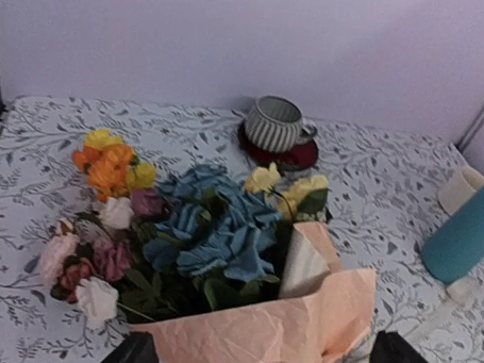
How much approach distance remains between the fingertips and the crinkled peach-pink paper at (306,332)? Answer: ~152 mm
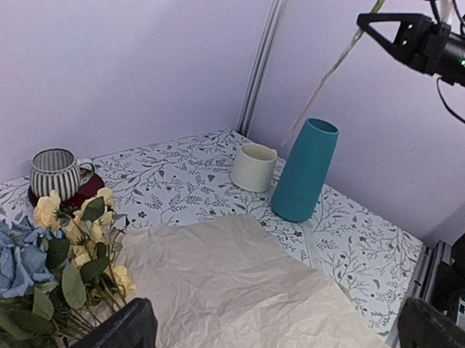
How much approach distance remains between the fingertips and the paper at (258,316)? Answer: ~196 mm
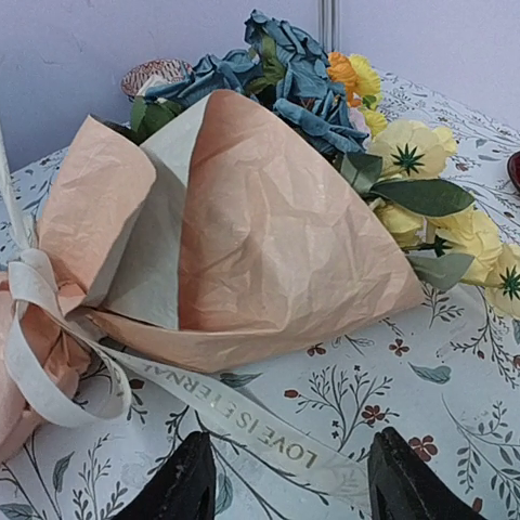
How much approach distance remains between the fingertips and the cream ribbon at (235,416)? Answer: ~80 mm
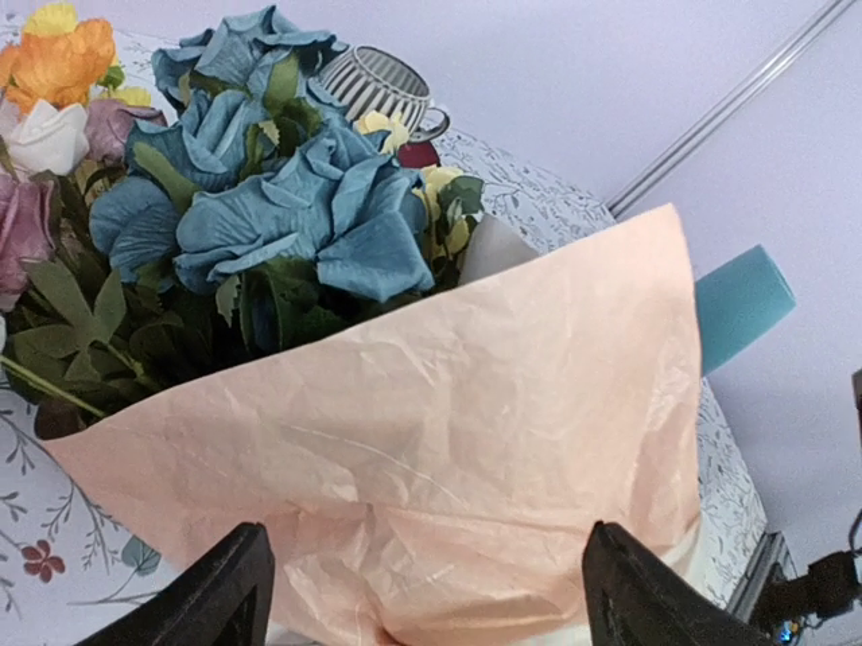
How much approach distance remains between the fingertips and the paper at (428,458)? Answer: ~57 mm
